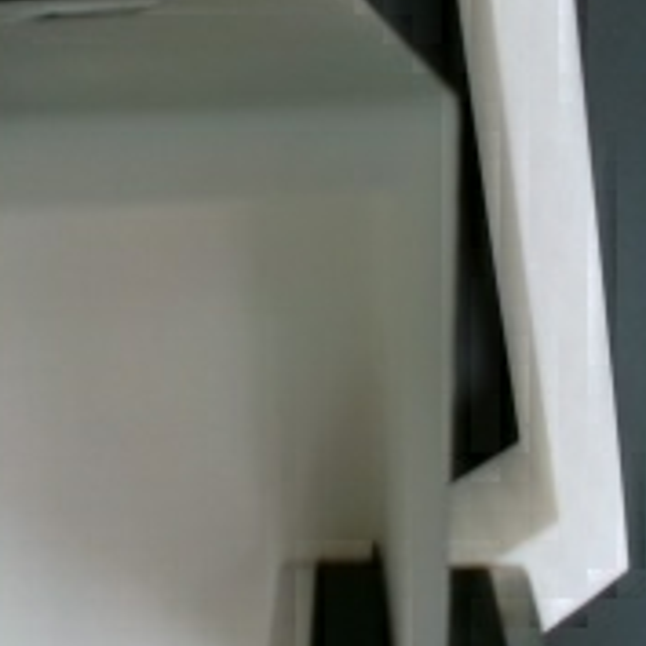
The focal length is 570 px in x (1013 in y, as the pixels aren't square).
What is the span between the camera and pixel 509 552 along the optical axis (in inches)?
6.62

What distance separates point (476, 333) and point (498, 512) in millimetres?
33

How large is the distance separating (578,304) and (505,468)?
49 mm

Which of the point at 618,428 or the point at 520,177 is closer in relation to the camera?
the point at 520,177

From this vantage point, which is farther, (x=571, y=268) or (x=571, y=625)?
(x=571, y=625)

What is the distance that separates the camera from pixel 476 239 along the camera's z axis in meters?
0.180

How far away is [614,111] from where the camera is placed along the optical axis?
0.175 metres

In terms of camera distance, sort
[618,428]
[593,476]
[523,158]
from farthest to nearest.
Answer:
[618,428] → [593,476] → [523,158]

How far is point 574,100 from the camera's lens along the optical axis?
0.143m

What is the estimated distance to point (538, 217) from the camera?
0.149 metres

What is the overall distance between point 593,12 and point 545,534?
0.089m

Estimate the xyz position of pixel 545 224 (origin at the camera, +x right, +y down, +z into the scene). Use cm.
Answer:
(5.9, -1.5, 14.9)

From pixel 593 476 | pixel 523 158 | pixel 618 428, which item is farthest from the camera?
pixel 618 428

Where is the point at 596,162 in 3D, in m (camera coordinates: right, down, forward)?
(0.087, -0.029, 0.178)

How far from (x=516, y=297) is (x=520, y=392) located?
3.2 cm

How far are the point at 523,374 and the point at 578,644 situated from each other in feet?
0.237

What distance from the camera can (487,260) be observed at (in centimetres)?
18.2

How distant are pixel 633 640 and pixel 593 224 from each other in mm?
115

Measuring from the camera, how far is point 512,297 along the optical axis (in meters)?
0.170

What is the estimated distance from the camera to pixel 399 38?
0.167 m

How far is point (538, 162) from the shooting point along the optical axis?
0.146 m

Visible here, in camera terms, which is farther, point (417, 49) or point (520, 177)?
point (417, 49)

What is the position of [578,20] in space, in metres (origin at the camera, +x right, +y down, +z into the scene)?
(0.077, -0.051, 0.168)
